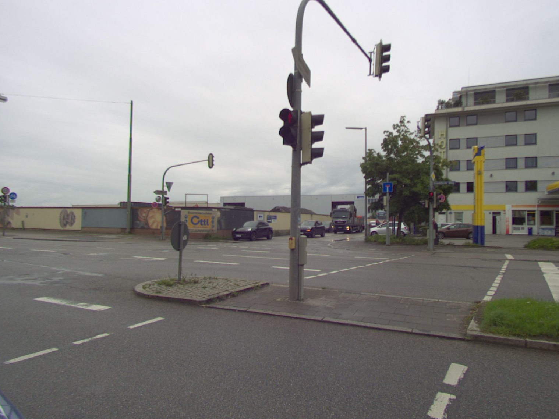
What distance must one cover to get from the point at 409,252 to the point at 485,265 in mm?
5763

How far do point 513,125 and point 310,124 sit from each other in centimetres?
4702

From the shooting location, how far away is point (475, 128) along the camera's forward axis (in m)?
45.2

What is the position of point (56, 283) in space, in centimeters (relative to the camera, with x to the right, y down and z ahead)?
(-480, 154, 793)

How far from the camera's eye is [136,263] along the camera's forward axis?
11.8m

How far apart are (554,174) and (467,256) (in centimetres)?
3336

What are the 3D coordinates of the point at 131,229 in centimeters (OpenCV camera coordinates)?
(-1291, 168, 3197)

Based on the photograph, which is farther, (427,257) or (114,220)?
(114,220)

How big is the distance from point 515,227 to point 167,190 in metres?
39.6

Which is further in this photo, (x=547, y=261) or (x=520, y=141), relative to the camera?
(x=520, y=141)

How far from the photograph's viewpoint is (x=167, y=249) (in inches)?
737

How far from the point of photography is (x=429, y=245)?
68.1 ft

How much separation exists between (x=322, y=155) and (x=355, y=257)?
11233 millimetres

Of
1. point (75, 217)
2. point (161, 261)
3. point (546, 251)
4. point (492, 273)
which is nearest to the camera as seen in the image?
point (492, 273)

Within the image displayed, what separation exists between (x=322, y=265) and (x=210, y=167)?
53.2ft

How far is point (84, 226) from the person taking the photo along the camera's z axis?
34268 millimetres

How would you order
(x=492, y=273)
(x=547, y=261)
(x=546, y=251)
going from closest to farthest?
(x=492, y=273) < (x=547, y=261) < (x=546, y=251)

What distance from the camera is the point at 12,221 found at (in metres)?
38.8

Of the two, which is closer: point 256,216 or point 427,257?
point 427,257

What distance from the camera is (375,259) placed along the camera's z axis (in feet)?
49.1

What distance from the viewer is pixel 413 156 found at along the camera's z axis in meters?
23.1

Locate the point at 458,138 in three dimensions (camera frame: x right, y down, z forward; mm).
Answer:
(22428, -8641, 45954)

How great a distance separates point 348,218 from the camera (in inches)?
1874
